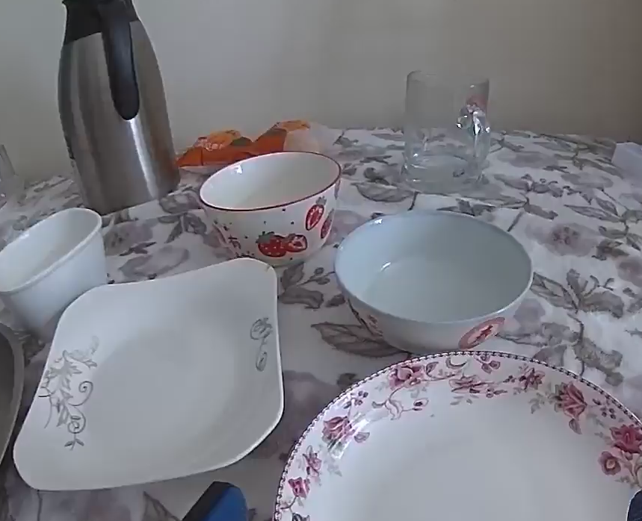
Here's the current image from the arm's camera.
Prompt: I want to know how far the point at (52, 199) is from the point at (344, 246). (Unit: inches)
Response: about 21.1 in

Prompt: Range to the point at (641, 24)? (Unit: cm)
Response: about 51.7 cm

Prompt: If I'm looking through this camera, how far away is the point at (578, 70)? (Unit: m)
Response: about 0.580 m

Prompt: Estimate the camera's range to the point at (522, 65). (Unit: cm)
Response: about 59.1 cm

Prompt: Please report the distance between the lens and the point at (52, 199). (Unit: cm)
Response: about 59.8 cm

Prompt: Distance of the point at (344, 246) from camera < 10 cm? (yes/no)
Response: no

